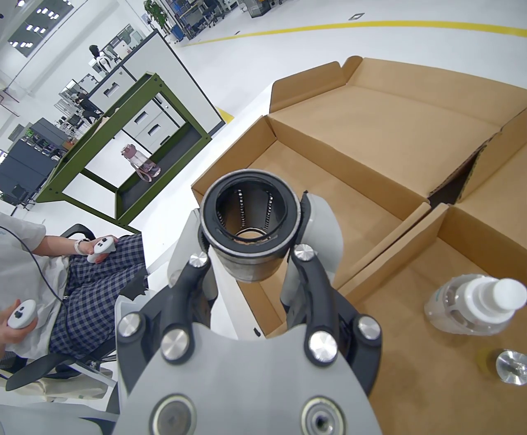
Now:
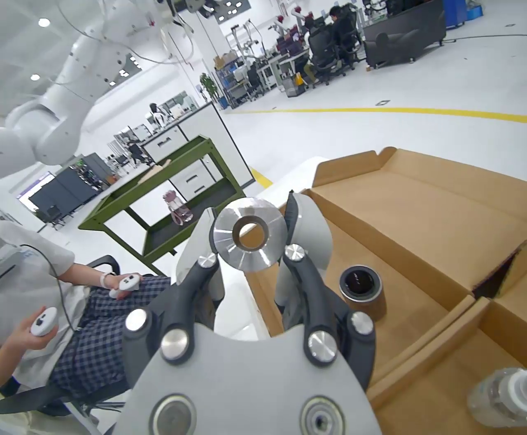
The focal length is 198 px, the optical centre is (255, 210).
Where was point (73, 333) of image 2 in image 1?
[60, 303]
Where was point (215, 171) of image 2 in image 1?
[176, 116]
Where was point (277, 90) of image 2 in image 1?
[238, 10]
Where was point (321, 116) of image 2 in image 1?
[291, 38]
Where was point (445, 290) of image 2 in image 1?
[402, 202]
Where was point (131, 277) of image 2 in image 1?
[104, 239]
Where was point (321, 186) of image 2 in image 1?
[280, 110]
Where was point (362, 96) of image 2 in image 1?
[336, 9]
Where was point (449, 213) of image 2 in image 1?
[413, 122]
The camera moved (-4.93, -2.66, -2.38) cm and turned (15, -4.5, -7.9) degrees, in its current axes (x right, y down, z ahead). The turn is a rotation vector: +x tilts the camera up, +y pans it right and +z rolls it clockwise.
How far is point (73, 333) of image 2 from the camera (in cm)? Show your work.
In image 1: (60, 303)
Lens distortion: too large to triangulate
Estimated depth ≈ 57.4 cm
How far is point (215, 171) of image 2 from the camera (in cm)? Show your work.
In image 1: (176, 116)
Lens distortion: small
Without the rotation = (176, 116) rotated by (-15, 4.5, 7.9) degrees = (208, 167)
Shift in x = 208 - 215 = -7 px, too small to triangulate
Estimated depth ≈ 203.0 cm
